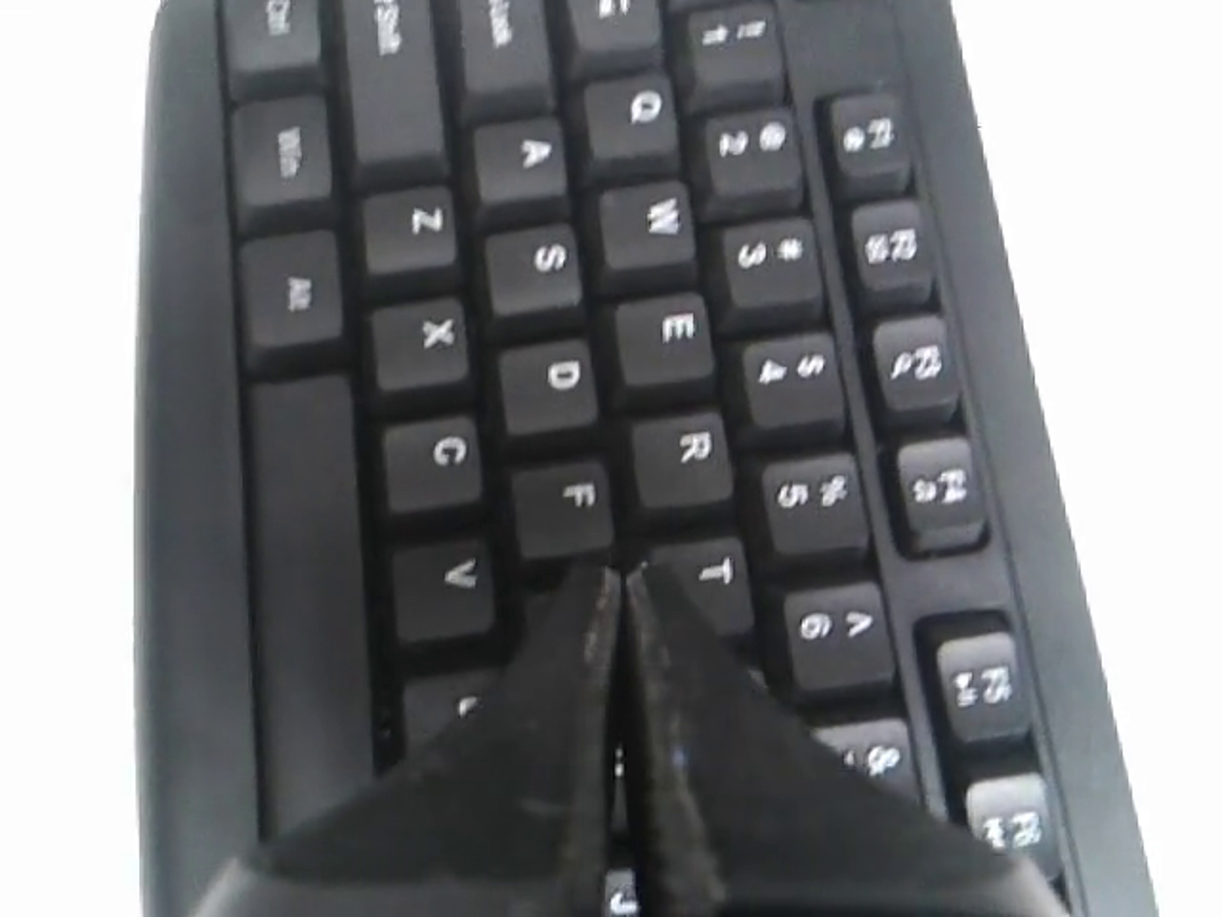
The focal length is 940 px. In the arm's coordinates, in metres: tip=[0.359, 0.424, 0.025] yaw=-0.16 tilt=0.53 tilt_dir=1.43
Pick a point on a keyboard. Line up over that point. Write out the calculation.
Keyboard: pixel (524, 287)
Spot straight below the gripper: (619, 670)
Error right in the image ≈ -0.016 m
Error up in the image ≈ 0.058 m
Image right, in the arm's axes = (cos(yaw), sin(yaw)) = (cos(-0.16), sin(-0.16)) = (0.987, -0.159)
Image up, in the arm's axes = (-sin(yaw), cos(yaw)) = (0.159, 0.987)
Move = error right * image right + error up * image up = -0.016 * (0.987, -0.159) + 0.058 * (0.159, 0.987) = (-0.007, 0.060) m
Target = tip + move = (0.359, 0.424) + (-0.007, 0.060) = (0.352, 0.484) m
Length of the move = sqrt((-0.007)^2 + 0.060^2) = 0.060 m
Lined up before the move (within 0.02 m)? 0.060 >= 0.02, so no
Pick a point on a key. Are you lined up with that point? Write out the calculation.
Key: pixel (281, 148)
Spot straight below the gripper: (619, 670)
Error right in the image ≈ -0.057 m
Error up in the image ≈ 0.082 m
Image right, in the arm's axes = (cos(yaw), sin(yaw)) = (cos(-0.16), sin(-0.16)) = (0.987, -0.159)
Image up, in the arm's axes = (-sin(yaw), cos(yaw)) = (0.159, 0.987)
Move = error right * image right + error up * image up = -0.057 * (0.987, -0.159) + 0.082 * (0.159, 0.987) = (-0.043, 0.090) m
Target = tip + move = (0.359, 0.424) + (-0.043, 0.090) = (0.316, 0.514) m
Length of the move = sqrt((-0.043)^2 + 0.090^2) = 0.100 m
Lined up (within 0.02 m)? 0.100 >= 0.02, so no
